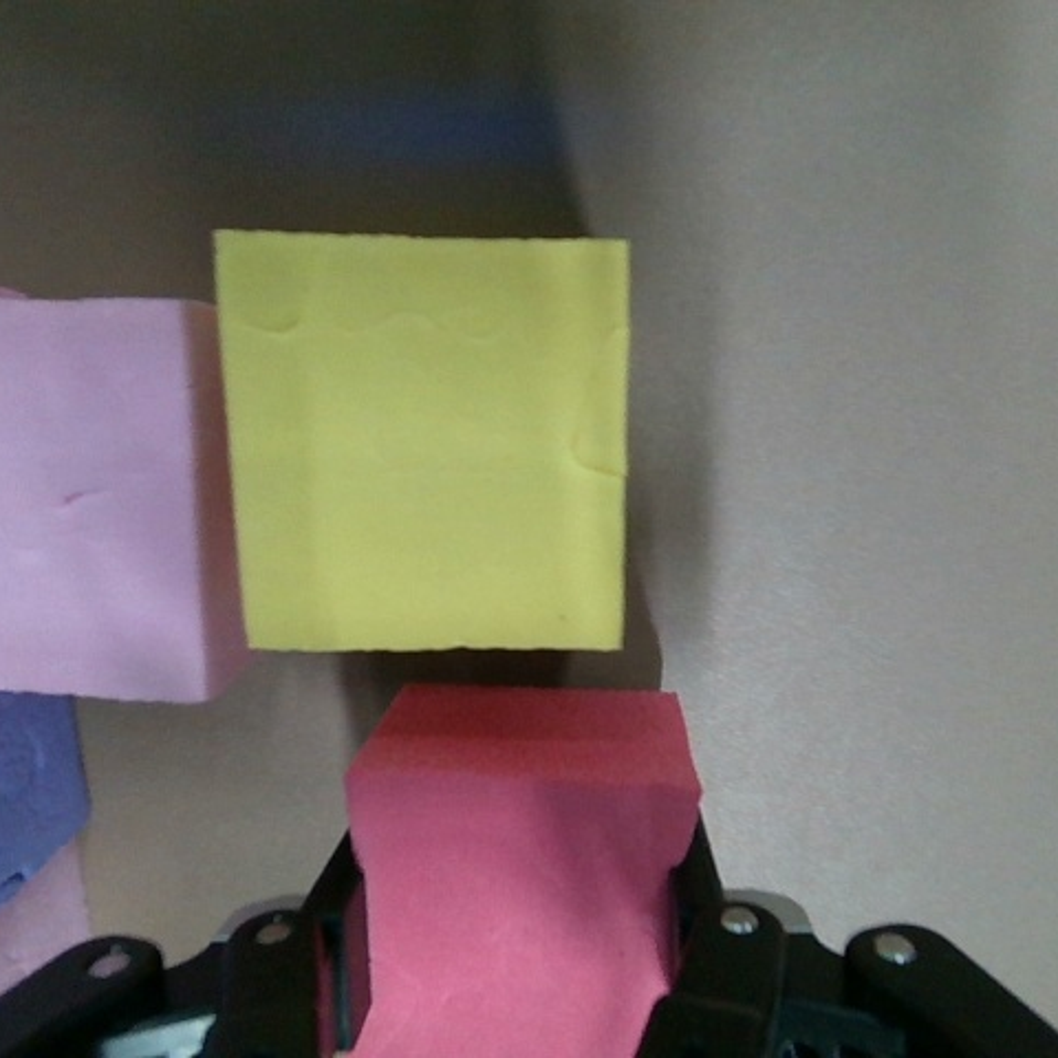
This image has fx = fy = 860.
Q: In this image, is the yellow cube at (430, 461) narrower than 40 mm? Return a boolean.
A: false
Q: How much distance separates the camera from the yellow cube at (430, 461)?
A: 12.9 cm, roughly.
